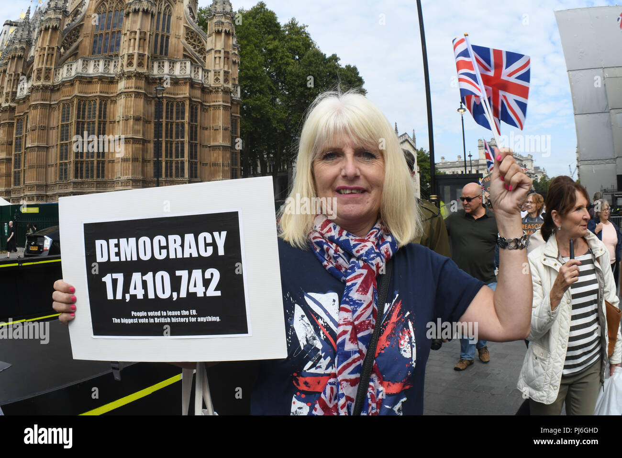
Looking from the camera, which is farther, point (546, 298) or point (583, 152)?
point (583, 152)

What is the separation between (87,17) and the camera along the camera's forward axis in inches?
1532

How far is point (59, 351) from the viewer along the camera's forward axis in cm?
296

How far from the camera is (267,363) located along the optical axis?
58.3 inches

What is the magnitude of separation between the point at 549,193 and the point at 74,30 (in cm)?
4819

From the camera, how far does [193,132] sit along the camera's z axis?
37.2 m

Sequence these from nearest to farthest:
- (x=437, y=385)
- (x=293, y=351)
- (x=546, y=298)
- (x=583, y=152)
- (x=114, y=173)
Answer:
(x=293, y=351)
(x=546, y=298)
(x=437, y=385)
(x=583, y=152)
(x=114, y=173)

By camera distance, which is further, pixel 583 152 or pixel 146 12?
pixel 146 12

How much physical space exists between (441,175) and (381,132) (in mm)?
8560

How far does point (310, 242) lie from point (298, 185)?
0.91ft

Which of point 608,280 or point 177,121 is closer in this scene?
point 608,280

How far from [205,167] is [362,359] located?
38.3m

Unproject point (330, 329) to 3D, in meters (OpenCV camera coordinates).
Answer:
(0.07, 0.36, 1.46)

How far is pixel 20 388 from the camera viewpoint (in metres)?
2.29

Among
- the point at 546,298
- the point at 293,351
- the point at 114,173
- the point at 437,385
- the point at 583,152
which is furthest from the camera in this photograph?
the point at 114,173

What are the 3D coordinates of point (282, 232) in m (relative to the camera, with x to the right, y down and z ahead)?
(-0.12, 0.01, 1.71)

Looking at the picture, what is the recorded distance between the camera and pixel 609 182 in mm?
25062

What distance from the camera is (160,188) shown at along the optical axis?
153 centimetres

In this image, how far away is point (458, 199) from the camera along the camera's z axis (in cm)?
1013

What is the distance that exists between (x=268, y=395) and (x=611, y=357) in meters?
2.55

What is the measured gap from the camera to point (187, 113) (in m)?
36.4

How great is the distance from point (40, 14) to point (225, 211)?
57463 millimetres

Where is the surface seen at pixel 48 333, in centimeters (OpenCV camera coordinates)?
(-217, 86, 336)
